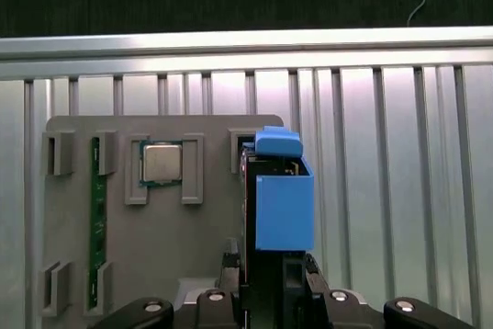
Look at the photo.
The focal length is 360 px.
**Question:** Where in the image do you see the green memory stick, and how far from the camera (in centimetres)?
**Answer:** x=97, y=209, 29.3 centimetres

